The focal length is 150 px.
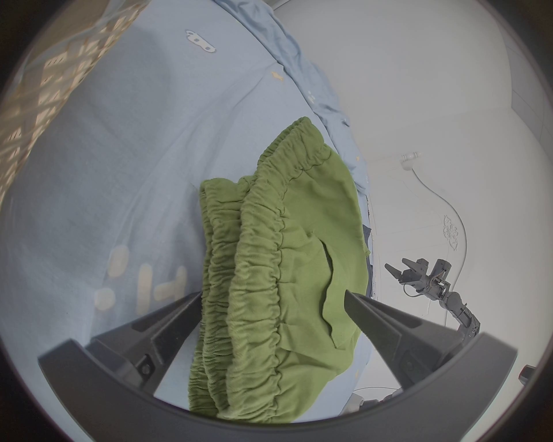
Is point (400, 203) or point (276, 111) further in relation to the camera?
point (400, 203)

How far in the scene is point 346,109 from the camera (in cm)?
115.8

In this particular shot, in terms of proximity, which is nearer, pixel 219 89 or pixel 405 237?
pixel 219 89

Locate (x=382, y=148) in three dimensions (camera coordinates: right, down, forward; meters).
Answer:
(1.037, -0.711, 1.176)

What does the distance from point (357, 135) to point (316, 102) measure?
4.607 ft

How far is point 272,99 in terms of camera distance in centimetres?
19.4

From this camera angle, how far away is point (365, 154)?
128.9 centimetres

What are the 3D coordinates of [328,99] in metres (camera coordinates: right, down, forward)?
(0.185, -0.430, 0.418)

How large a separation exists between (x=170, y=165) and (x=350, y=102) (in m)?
1.675

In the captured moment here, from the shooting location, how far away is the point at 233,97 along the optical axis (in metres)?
0.126

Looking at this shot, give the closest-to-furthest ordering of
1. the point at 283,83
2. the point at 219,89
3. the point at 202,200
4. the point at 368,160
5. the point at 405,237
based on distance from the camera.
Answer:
the point at 202,200 < the point at 219,89 < the point at 283,83 < the point at 405,237 < the point at 368,160

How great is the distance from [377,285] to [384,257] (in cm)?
18.0

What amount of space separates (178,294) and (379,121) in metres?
1.900

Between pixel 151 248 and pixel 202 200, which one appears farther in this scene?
pixel 202 200

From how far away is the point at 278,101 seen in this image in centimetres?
21.1

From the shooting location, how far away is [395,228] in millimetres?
845

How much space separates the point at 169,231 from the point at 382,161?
4.979 feet

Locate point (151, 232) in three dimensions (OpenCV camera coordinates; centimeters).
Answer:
(-6.2, 0.5, 6.1)

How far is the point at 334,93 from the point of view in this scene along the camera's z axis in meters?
0.533

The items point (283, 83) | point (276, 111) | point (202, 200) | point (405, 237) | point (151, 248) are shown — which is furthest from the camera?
point (405, 237)

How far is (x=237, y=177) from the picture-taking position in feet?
0.376

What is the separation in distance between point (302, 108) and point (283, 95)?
9.0cm

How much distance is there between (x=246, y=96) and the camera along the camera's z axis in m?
0.144
